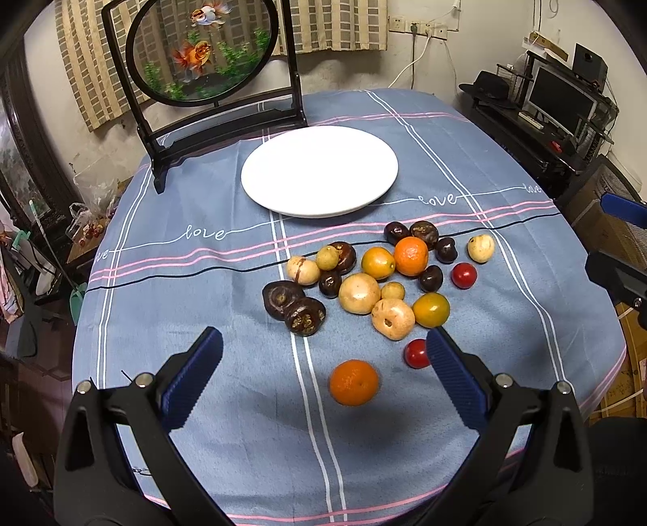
- Quick one: depth of the small dark fruit at 306,314? Reply in plain English.
- Looks like 25 cm.
- Estimate the distance from the camera to the blue cloth at 266,439. Reply in plain English.
- Roughly 19 cm from the viewpoint.
- What's the small dark fruit at 306,314's width? Reply in plain English.
- About 4 cm, judging by the image.
- Find the depth of the white plate. Reply in plain English.
- Looks like 41 cm.
